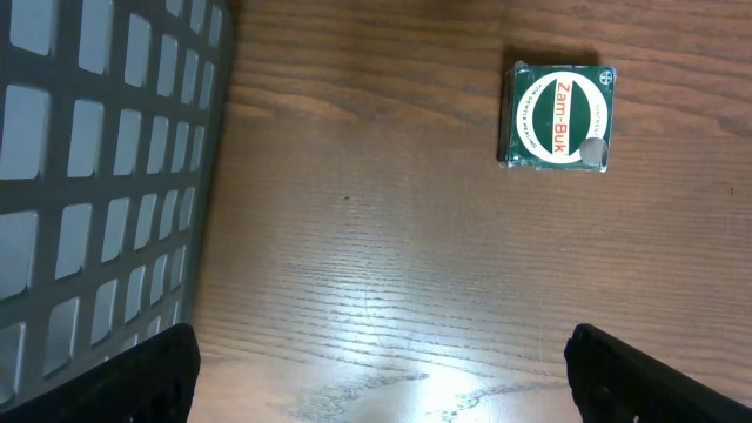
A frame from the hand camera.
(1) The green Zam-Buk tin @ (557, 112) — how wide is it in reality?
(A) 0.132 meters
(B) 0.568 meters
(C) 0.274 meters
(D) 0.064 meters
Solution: D
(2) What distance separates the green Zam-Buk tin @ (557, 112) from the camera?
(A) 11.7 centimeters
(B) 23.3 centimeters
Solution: B
